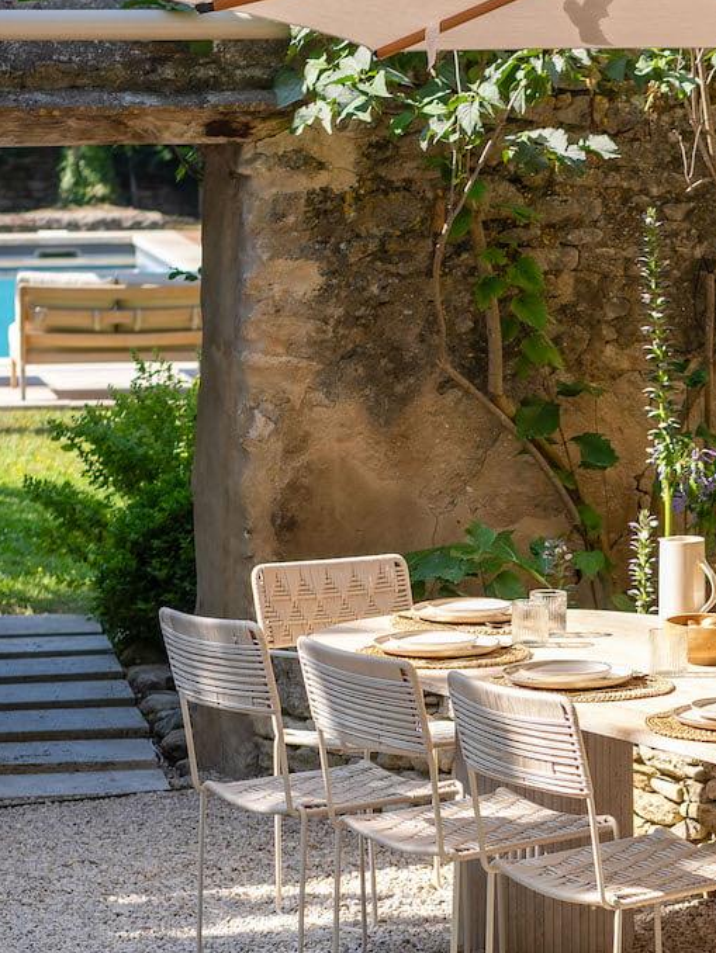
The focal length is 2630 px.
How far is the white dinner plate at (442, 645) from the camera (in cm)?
656.6
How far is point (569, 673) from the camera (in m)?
6.098
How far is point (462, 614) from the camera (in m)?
6.984
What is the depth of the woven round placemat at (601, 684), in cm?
610.2
